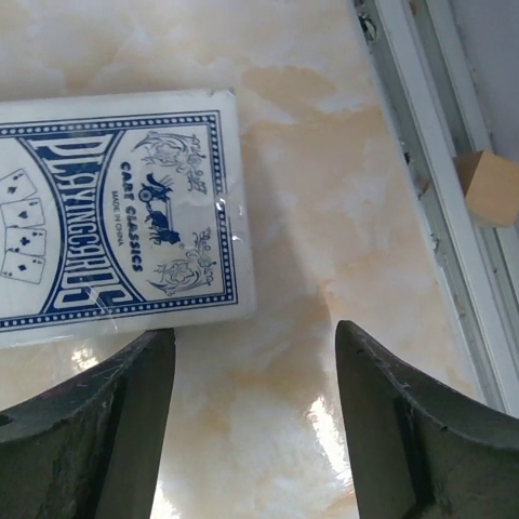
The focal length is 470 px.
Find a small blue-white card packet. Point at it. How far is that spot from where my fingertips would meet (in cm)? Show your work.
Where the fingertips would meet: at (254, 327), depth ≈ 14.9 cm
Small blue-white card packet: at (70, 197), depth ≈ 12.2 cm
Ahead = object depth - fingertip depth = 12.2 - 14.9 = -2.7 cm
Right of the fingertips ≈ -4.7 cm
Down from the fingertips ≈ -3.8 cm
Total distance = sqrt(ahead^2 + right^2 + down^2) = sqrt((-2.7)^2 + (-4.7)^2 + (-3.8)^2) = 6.6 cm
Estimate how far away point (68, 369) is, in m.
0.15
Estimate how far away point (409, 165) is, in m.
0.17
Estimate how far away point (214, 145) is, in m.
0.13
